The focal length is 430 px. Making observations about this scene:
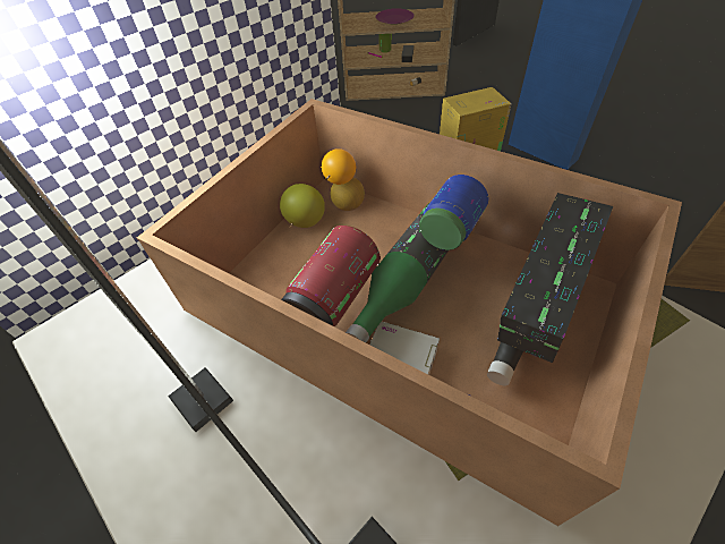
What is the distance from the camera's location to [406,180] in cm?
77.8

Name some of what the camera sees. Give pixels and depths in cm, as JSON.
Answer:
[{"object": "jar", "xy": [334, 274], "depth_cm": 56.9}, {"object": "ball", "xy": [348, 195], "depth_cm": 78.4}, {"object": "bottle", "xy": [398, 279], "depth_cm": 60.3}]

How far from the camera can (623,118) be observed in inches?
85.79

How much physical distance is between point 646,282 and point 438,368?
0.911 feet

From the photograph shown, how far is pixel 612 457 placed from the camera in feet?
1.210

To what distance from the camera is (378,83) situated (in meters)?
2.514

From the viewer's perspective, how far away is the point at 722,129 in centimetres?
207.7

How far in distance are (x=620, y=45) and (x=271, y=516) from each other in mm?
1855

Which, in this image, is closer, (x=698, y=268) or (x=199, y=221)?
(x=199, y=221)

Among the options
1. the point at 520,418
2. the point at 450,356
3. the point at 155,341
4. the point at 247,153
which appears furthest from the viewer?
the point at 247,153

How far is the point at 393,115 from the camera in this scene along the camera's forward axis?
230.6cm

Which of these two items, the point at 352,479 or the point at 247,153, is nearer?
the point at 352,479

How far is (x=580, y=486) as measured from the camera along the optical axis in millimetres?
388

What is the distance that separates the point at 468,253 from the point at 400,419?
13.43 inches

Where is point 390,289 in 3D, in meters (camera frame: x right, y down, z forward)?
(0.039, 0.024, 0.599)

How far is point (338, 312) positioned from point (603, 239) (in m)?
0.416

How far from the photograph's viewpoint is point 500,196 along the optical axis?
693mm

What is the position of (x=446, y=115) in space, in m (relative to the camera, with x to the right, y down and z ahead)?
(0.152, -0.283, 0.775)
